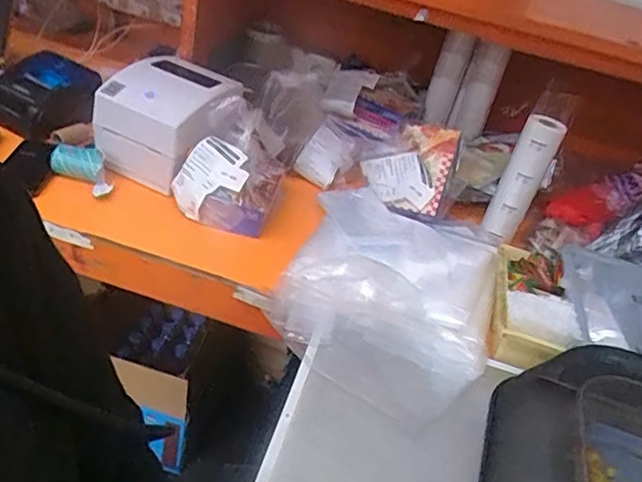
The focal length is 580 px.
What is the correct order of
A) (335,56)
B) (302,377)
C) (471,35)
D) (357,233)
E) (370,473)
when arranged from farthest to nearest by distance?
(335,56) > (471,35) > (357,233) > (302,377) > (370,473)

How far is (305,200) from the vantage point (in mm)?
1102

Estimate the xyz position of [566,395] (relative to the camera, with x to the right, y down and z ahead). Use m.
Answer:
(0.330, 0.208, 0.781)

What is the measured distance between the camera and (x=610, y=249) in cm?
100.2

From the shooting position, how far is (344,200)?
1.081m

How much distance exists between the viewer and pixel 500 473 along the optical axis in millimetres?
655

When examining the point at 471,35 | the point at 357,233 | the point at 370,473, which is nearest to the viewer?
the point at 370,473

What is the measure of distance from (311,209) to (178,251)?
0.257 meters

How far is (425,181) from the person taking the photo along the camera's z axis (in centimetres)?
105.3

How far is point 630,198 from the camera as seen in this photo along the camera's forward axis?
46.52 inches

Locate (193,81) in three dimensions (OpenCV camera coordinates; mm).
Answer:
(-231, -289, 1048)

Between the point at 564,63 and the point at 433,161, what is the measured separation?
0.268 m

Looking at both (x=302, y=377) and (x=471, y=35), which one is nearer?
(x=302, y=377)

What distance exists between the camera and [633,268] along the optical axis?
3.238 ft

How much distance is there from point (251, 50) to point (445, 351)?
1.000 metres

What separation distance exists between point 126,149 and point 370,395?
0.599m

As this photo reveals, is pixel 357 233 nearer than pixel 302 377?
No

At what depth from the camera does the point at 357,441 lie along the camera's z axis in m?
0.662

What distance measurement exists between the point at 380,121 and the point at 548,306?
61.2 cm

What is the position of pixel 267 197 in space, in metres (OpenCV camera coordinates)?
(-0.095, -0.077, 1.022)

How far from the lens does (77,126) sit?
104.2cm

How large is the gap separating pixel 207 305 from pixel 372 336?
10.49 inches

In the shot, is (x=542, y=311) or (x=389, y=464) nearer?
(x=389, y=464)
